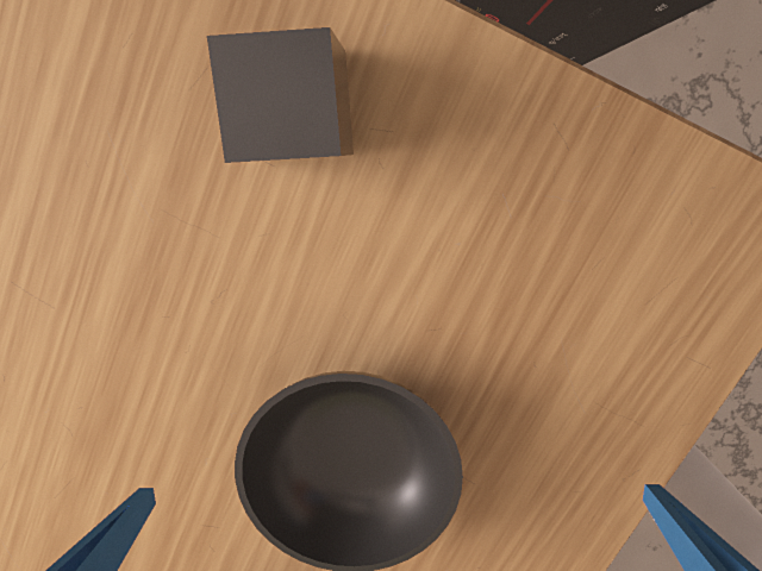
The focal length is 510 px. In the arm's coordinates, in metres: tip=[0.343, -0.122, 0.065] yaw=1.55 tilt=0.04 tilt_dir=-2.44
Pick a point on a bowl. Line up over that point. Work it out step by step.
Bowl: at (348, 471)
Going straight down, the gripper lands at: (404, 332)
Gap right in the image ≈ -0.025 m
Gap up in the image ≈ -0.064 m
Image right, in the arm's axes = (cos(yaw), sin(yaw)) = (cos(1.55), sin(1.55)) = (0.021, 1.000)
Image up, in the arm's axes = (-sin(yaw), cos(yaw)) = (-1.000, 0.021)
Move = gap right × image right + gap up × image up = -0.025 × (0.021, 1.000) + (-0.064) × (-1.000, 0.021) = (0.063, -0.026) m
New position = tip + move = (0.343, -0.122) + (0.063, -0.026) = (0.406, -0.148) m
Length of the move = √(0.063² + (-0.026)²) = 0.068 m
Lined up already (within 0.02 m)? 0.068 ≥ 0.02, so no
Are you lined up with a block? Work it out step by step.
Block: at (281, 94)
Going straight down, the gripper lands at: (404, 332)
Gap right in the image ≈ -0.037 m
Gap up in the image ≈ 0.090 m
Image right, in the arm's axes = (cos(yaw), sin(yaw)) = (cos(1.55), sin(1.55)) = (0.021, 1.000)
Image up, in the arm's axes = (-sin(yaw), cos(yaw)) = (-1.000, 0.021)
Move = gap right × image right + gap up × image up = -0.037 × (0.021, 1.000) + 0.090 × (-1.000, 0.021) = (-0.091, -0.035) m
New position = tip + move = (0.343, -0.122) + (-0.091, -0.035) = (0.252, -0.157) m
Length of the move = √((-0.091)² + (-0.035)²) = 0.097 m
Lined up (within 0.02 m)? 0.097 ≥ 0.02, so no
